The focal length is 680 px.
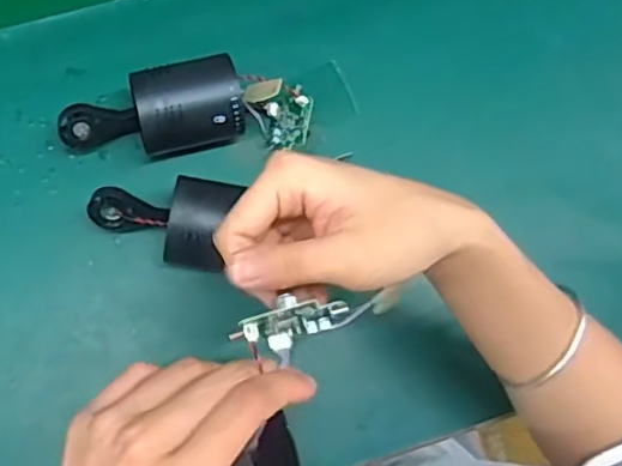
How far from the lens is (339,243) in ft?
0.955

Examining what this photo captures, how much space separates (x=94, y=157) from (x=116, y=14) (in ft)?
0.351

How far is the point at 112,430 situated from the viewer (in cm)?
26.3

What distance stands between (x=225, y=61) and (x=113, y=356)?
0.651 ft

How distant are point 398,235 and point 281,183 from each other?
0.055 m

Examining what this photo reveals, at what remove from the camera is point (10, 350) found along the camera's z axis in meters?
0.411

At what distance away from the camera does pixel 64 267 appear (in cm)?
42.4

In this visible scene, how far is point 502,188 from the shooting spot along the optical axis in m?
0.519

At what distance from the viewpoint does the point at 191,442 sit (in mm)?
256

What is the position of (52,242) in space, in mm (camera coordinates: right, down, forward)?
(-168, 7, 425)

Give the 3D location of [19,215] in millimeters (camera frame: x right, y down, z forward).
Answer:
(-191, -11, 425)

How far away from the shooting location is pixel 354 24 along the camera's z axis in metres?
0.515

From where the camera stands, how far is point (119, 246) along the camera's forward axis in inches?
16.85

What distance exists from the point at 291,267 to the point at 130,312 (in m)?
0.185

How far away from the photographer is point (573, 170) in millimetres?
514

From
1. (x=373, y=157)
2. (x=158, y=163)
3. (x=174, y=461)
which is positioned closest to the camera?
(x=174, y=461)

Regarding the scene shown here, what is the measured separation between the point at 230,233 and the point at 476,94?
0.290 meters

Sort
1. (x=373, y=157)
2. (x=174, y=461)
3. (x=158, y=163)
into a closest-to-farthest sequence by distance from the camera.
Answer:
(x=174, y=461)
(x=158, y=163)
(x=373, y=157)

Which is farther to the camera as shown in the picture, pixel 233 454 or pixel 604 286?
pixel 604 286

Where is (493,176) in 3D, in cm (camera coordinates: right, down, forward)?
(12.7, -4.2, 52.0)

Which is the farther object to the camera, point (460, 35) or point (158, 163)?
point (460, 35)

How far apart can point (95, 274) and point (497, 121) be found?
30.5 centimetres
